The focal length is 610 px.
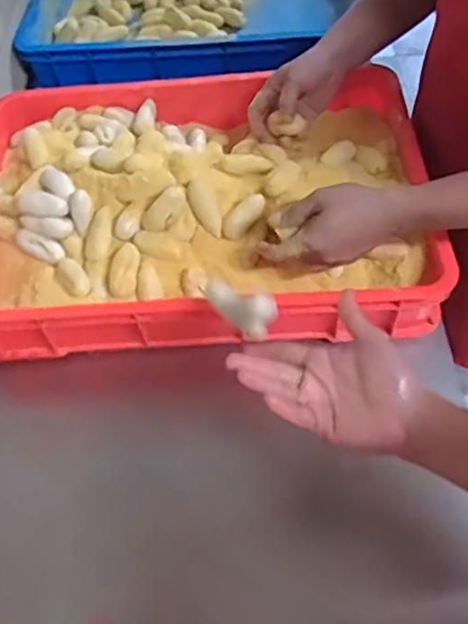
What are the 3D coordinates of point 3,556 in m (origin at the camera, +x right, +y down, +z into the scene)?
(-0.238, 0.250, 0.648)

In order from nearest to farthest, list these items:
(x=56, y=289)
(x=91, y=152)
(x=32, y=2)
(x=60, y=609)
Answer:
(x=60, y=609) < (x=56, y=289) < (x=91, y=152) < (x=32, y=2)

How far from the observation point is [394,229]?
65.0cm

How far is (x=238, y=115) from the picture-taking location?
0.937 m

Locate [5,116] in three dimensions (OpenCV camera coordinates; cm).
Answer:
(-34.5, -29.6, 90.1)

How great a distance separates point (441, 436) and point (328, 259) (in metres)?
0.252

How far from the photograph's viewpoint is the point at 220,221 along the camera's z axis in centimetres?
76.3

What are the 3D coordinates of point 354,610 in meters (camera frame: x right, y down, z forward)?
(0.114, 0.280, 0.603)

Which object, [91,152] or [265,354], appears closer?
[265,354]

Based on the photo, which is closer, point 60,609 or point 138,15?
point 60,609

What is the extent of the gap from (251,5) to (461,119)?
0.683 meters

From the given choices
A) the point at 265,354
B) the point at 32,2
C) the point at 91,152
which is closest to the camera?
the point at 265,354

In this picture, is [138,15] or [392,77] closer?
[392,77]

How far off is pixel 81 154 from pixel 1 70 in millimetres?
312

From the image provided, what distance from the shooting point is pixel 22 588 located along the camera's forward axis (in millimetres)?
633

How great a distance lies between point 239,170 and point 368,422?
0.438 meters

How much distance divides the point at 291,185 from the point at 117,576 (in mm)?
479

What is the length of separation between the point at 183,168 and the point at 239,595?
0.483 metres

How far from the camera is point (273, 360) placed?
55.7cm

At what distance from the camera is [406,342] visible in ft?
2.431

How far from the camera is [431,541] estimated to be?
73.7 centimetres

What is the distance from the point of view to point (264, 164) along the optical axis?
2.717ft

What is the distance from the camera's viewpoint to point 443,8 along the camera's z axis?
2.401ft
